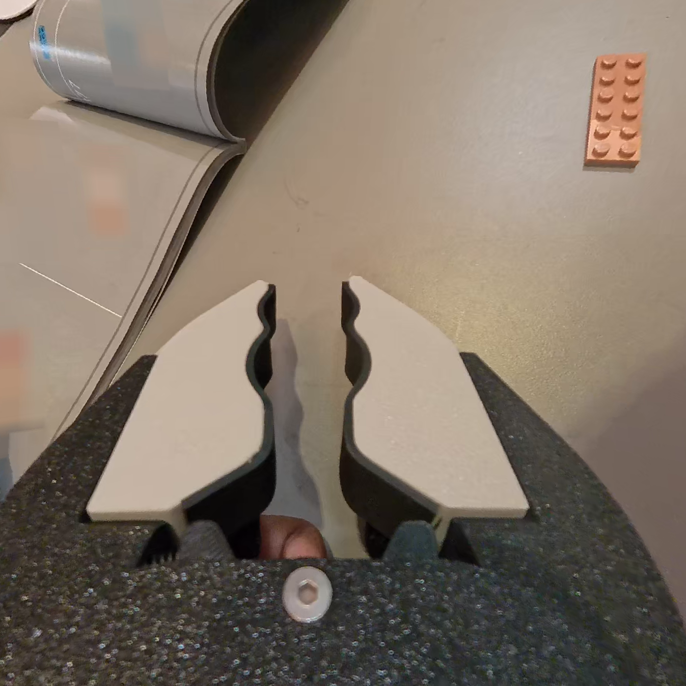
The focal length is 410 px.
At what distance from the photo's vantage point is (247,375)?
0.285 feet

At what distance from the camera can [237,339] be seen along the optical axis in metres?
0.097

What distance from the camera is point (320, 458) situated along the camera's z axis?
145 millimetres

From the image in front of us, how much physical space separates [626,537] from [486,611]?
0.028 meters

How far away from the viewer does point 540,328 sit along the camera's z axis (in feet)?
0.466

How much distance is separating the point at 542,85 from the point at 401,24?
2.94 inches

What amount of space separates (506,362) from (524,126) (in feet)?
0.315

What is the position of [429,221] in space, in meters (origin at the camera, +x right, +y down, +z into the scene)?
(0.033, -0.048, 0.160)

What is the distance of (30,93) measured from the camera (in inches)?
9.22

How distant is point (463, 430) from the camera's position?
0.260 feet

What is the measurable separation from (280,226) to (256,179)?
0.030 m

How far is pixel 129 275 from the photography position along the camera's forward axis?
0.567 ft

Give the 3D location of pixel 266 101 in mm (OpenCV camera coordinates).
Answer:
(-38, -121, 193)

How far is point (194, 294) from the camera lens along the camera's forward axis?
0.172m

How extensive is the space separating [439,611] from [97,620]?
0.130 ft

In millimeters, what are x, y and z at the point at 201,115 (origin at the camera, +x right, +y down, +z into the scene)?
(-60, -97, 163)

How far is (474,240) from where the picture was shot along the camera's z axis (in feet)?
0.507
